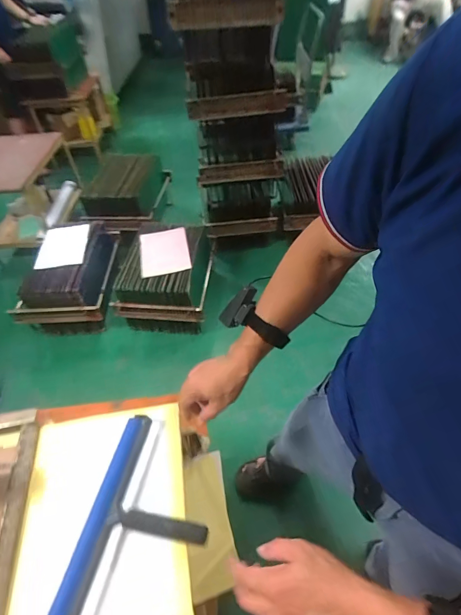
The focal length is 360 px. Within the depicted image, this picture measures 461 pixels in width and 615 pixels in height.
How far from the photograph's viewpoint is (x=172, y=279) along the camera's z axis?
62.75 inches

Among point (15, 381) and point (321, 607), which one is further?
point (15, 381)

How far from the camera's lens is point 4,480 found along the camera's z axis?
64.6 cm

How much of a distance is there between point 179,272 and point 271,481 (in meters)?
0.94

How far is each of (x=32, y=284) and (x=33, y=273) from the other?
48mm

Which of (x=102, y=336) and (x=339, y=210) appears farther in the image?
(x=102, y=336)

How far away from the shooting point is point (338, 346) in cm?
159.3

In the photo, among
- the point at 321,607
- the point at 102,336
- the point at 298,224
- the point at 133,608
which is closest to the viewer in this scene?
the point at 321,607

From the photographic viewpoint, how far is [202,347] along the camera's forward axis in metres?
1.82

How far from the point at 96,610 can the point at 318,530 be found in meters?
0.97

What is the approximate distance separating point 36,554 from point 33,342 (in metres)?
1.45

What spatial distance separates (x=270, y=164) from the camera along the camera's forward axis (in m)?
1.84

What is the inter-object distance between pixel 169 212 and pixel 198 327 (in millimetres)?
1173

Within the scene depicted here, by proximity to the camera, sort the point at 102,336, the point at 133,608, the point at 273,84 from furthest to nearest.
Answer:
the point at 102,336 > the point at 273,84 > the point at 133,608

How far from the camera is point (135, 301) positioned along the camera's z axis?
1.57 metres

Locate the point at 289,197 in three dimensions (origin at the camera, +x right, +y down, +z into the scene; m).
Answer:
(0.413, -0.772, 2.486)

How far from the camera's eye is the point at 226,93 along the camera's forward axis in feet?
5.24

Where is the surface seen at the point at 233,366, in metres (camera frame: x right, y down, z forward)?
(0.004, 0.089, 0.533)

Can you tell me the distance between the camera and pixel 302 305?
0.51 metres

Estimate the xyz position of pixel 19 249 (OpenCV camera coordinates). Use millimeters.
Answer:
(-1282, -352, 2157)

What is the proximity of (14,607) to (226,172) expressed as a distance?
167.9 centimetres

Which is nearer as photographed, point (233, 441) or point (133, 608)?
point (133, 608)

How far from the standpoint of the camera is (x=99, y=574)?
19.55 inches
